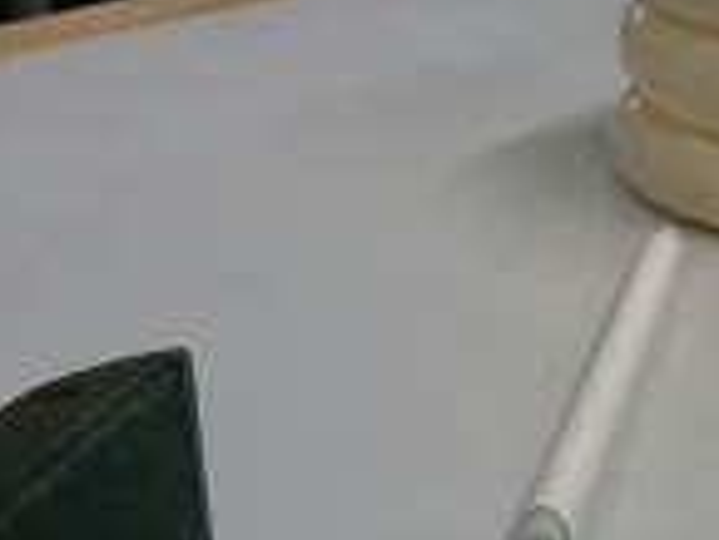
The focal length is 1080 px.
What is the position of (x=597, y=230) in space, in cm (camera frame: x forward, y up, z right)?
(34.6, 1.3, 7.7)

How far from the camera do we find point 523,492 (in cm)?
23.7

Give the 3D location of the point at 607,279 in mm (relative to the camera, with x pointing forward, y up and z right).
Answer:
(318, -3, 74)

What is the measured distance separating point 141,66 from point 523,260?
8.60 inches

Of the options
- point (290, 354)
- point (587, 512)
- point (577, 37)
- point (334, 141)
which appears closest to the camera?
point (587, 512)

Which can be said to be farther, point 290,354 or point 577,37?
point 577,37

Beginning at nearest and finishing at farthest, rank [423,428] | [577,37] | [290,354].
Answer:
[423,428], [290,354], [577,37]

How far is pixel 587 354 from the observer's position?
283 mm

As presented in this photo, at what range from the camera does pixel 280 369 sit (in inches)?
11.16

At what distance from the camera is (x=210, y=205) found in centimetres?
36.8

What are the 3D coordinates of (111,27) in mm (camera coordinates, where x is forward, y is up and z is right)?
(597, 121, -118)

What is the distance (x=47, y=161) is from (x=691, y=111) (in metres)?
0.22

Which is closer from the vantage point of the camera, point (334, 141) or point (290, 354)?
point (290, 354)

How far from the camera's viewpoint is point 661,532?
0.726 feet

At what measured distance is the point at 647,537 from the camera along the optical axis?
0.22 metres

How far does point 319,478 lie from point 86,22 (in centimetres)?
40.9

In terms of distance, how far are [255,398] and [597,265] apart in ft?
0.38

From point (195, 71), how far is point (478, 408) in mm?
257

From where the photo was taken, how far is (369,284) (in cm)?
32.1

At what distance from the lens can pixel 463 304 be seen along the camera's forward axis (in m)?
0.31

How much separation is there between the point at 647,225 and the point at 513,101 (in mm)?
117

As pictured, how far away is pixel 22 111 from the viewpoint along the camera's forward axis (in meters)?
0.44

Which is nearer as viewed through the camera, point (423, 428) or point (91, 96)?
point (423, 428)
